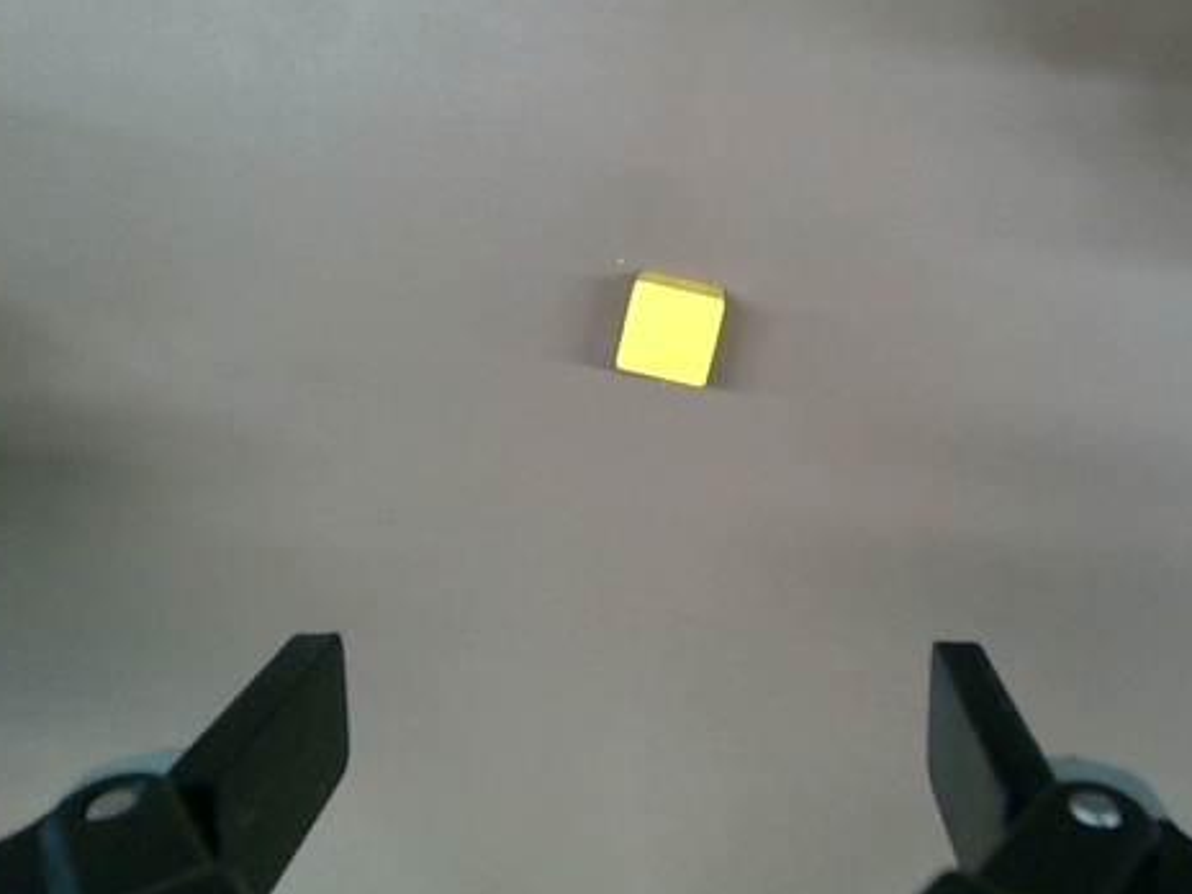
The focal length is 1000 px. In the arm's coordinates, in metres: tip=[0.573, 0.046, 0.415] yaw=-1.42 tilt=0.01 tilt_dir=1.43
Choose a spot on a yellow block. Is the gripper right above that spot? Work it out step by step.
Yellow block: at (674, 314)
Going straight down, the gripper lands at: (694, 340)
Error right in the image ≈ -0.011 m
Error up in the image ≈ 0.015 m
Image right, in the arm's axes = (cos(yaw), sin(yaw)) = (cos(-1.42), sin(-1.42)) = (0.150, -0.989)
Image up, in the arm's axes = (-sin(yaw), cos(yaw)) = (0.989, 0.150)
Move = error right × image right + error up × image up = -0.011 × (0.150, -0.989) + 0.015 × (0.989, 0.150) = (0.013, 0.013) m
New position = tip + move = (0.573, 0.046) + (0.013, 0.013) = (0.586, 0.059) m
Distance to move = √(0.013² + 0.013²) = 0.018 m
Lined up (within 0.02 m)? 0.018 < 0.02, so yes
